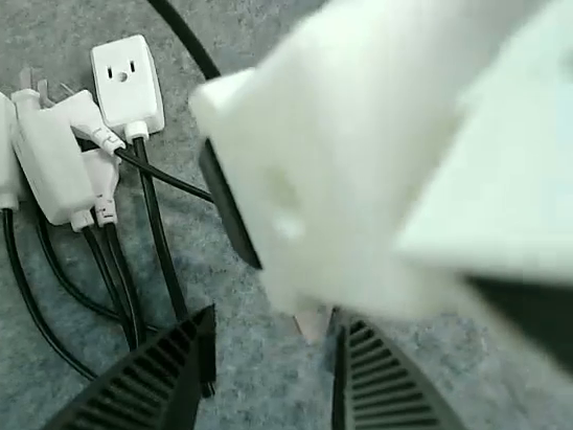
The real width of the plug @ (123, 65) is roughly 1.2 in.
